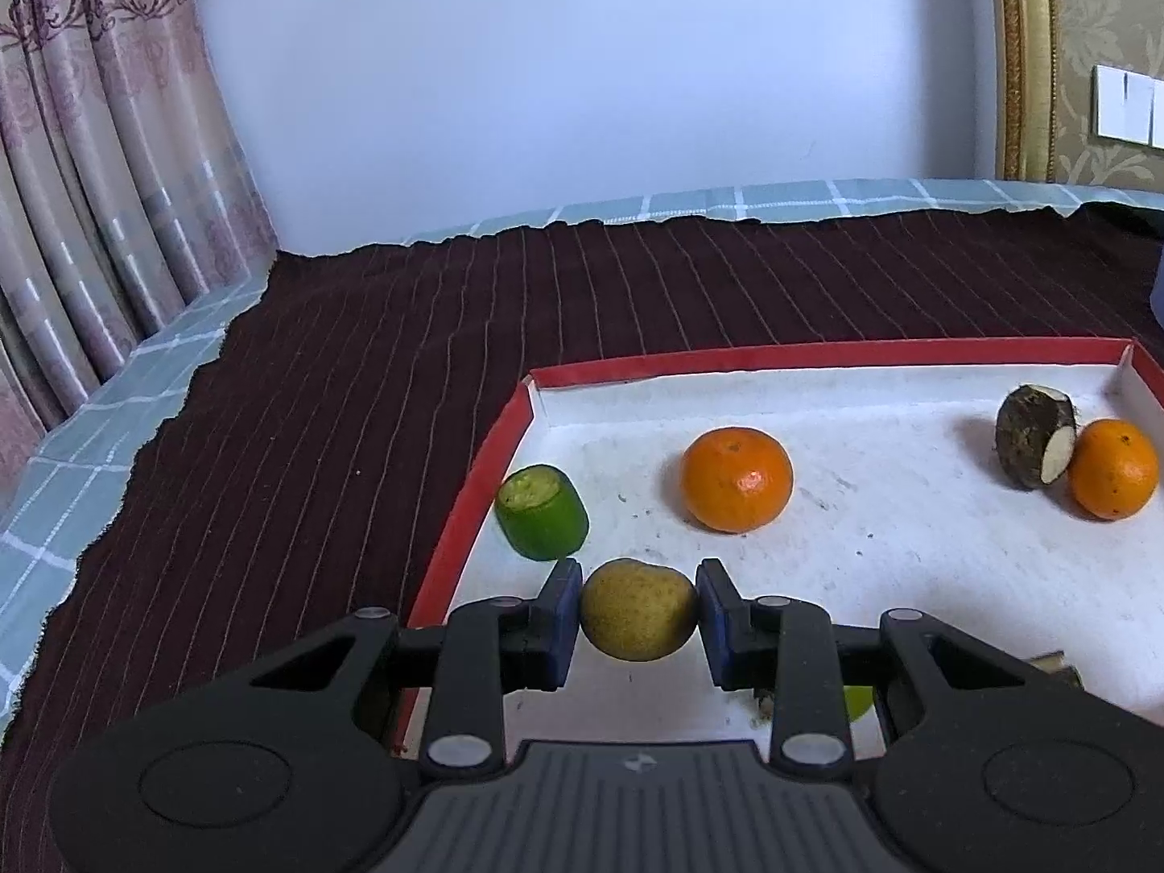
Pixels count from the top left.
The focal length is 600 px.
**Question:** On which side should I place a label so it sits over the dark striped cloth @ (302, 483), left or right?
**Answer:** left

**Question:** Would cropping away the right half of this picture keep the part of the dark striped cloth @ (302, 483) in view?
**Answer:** yes

